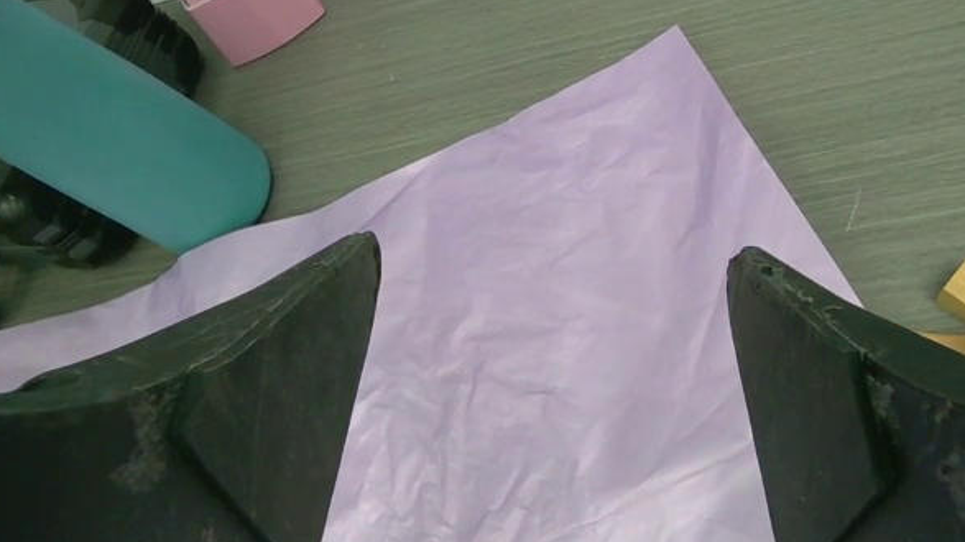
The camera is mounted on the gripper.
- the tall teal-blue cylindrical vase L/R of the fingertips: left
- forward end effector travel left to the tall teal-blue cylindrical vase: 0.191 meters
